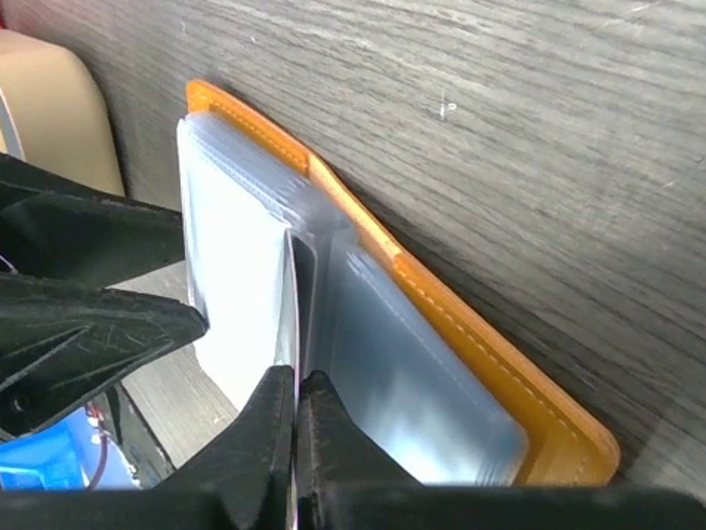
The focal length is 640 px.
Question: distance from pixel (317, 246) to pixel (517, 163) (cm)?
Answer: 5.4 centimetres

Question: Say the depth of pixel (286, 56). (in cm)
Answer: 16.2 centimetres

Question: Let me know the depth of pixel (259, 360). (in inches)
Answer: 7.4 inches

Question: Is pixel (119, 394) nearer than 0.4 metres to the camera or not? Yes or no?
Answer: no

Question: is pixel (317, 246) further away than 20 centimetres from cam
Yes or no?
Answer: no

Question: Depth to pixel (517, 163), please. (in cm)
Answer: 11.4 centimetres

